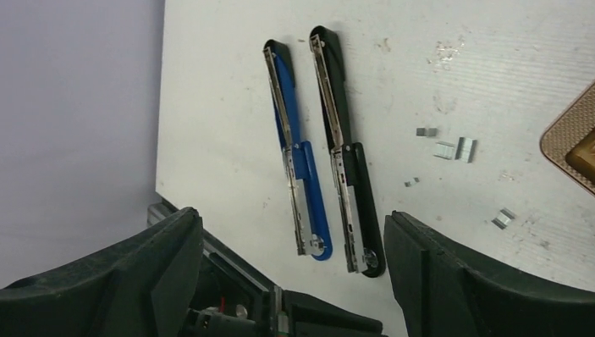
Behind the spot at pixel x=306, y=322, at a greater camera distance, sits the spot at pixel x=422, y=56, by 2.6 inches.
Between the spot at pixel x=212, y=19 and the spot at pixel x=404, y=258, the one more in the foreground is the spot at pixel x=404, y=258.
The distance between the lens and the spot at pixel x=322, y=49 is 16.2 inches.
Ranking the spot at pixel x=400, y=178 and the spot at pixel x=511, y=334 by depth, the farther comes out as the spot at pixel x=400, y=178.
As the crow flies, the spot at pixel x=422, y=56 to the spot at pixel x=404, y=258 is 11.3 inches.
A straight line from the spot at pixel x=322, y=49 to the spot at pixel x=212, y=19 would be 11.1 inches long.
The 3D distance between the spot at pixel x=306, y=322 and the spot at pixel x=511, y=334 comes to 9.9 inches.
